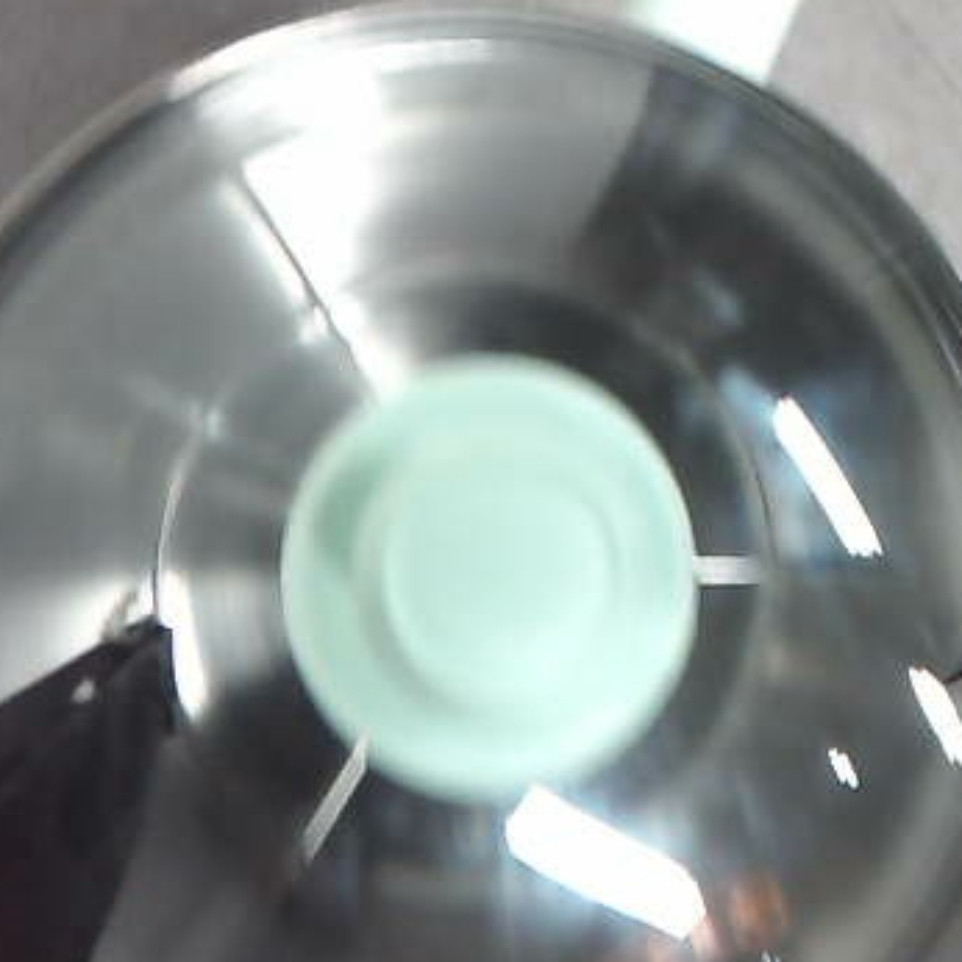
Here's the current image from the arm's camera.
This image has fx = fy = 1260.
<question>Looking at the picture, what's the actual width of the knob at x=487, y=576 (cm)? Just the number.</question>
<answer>4.8</answer>
